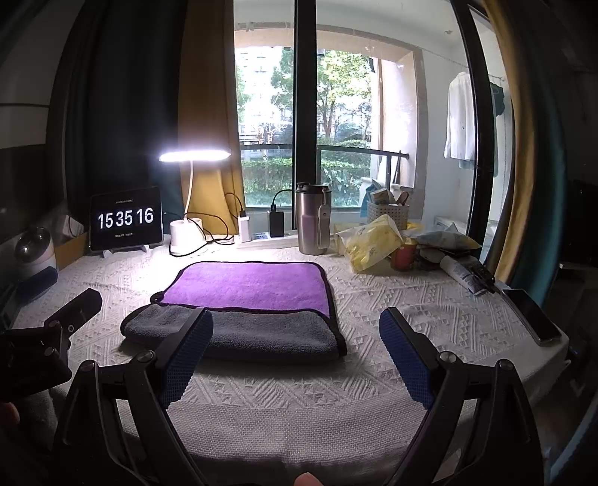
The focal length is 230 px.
The white diamond-textured tablecloth near (299, 396) is at a depth of 0.20 metres.
Seen from the camera, the spot at pixel (304, 53) lies at a depth of 0.57 metres.
Relative to the camera, the black metal railing near (358, 151) sits at a depth of 2.27 metres.
Comparing the spot at pixel (454, 185) and the spot at pixel (101, 241), the more distant object is the spot at pixel (454, 185).
